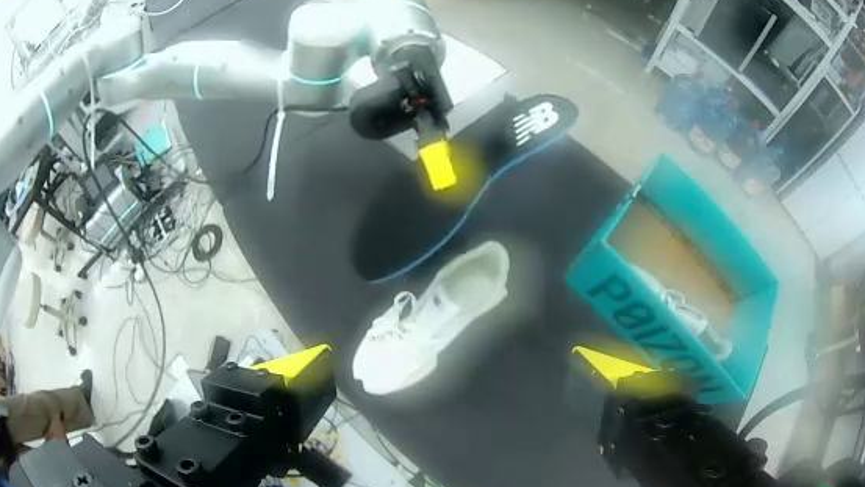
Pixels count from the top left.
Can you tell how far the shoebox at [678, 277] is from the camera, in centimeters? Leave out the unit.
58.1
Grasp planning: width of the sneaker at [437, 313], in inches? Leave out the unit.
3.7
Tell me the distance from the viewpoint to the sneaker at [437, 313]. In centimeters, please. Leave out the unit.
39.4
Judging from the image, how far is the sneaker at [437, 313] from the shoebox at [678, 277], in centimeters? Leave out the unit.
52.7
